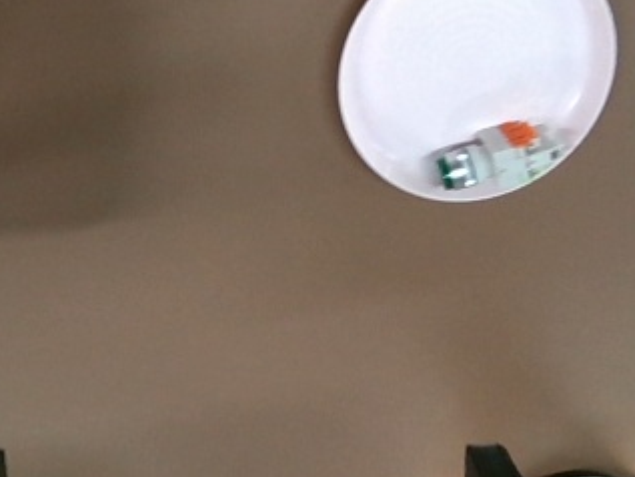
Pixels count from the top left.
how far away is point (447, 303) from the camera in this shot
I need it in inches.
24.5in
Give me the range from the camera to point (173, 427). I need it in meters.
0.662m
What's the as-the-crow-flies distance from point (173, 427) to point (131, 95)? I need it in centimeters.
29.8cm
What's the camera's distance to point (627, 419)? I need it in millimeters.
711mm
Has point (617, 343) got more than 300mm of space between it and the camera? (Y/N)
Y
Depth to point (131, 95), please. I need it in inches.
19.9in
